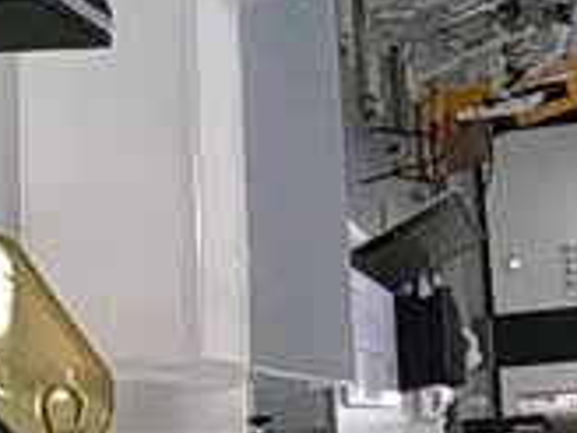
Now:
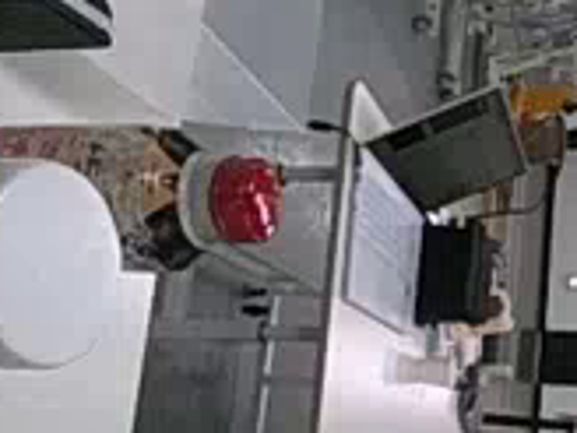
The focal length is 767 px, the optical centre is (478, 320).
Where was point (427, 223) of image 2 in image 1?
[397, 297]
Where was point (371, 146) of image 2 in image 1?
[352, 258]
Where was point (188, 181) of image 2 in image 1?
out of view
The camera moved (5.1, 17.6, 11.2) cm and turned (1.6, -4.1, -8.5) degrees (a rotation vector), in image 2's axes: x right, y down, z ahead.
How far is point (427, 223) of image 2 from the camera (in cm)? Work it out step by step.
Match in image 1: (397, 297)
Lens distortion: small
Corrected for the turn = (397, 297) rotated by (-1.6, 4.1, 8.5) degrees = (455, 311)
Disparity in y = 311 - 223 = 88 px
Pixels from centre = 311 - 320 = -9 px
Depth = (focal length * move down - pixels from centre * move ahead) / disparity = (767 * 17.6 - (-9) * 11.2) / 88 = (13499.2 - (-100.8)) / 88 = 13600 / 88 = 154.5 cm
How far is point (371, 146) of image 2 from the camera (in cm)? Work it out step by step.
Match in image 1: (352, 258)
Lens distortion: small
Corrected for the turn = (352, 258) rotated by (-1.6, 4.1, 8.5) degrees = (417, 266)
Disparity in y = 266 - 146 = 120 px
Pixels from centre = 266 - 320 = -54 px
Depth = (focal length * move down - pixels from centre * move ahead) / disparity = (767 * 17.6 - (-54) * 11.2) / 120 = (13499.2 - (-604.8)) / 120 = 14104 / 120 = 117.5 cm
